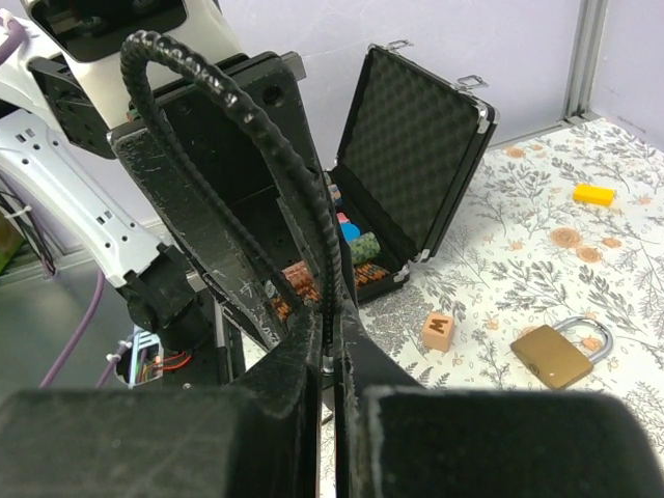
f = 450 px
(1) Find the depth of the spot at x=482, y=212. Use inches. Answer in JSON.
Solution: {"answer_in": 26.9}
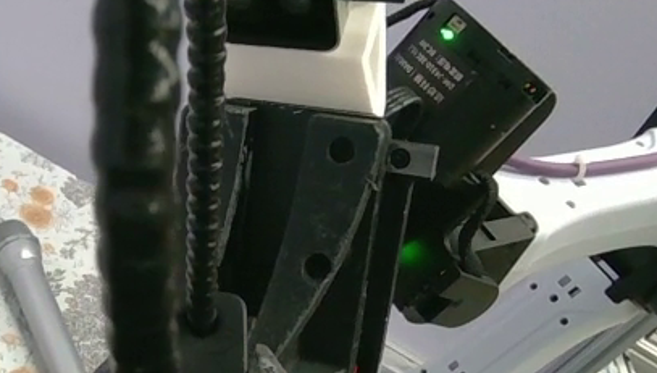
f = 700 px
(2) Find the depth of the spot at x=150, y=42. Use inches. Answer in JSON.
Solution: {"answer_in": 2.3}
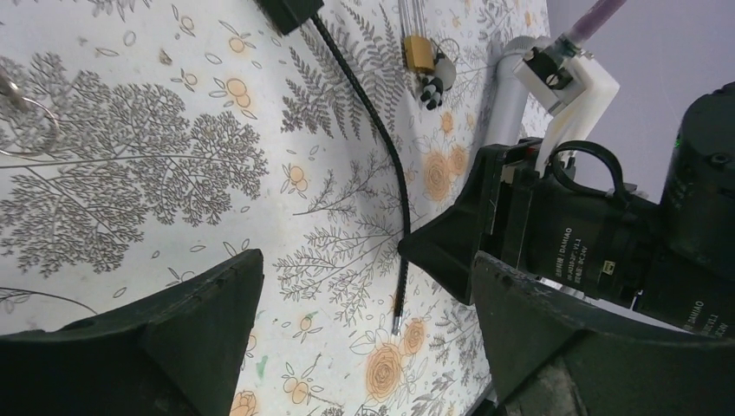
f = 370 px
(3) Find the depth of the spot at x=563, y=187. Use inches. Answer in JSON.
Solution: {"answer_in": 8.3}
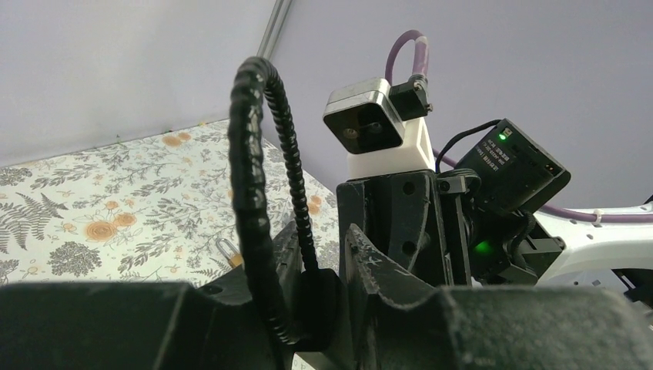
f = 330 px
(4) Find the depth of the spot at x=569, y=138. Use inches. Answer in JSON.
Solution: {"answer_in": 25.1}
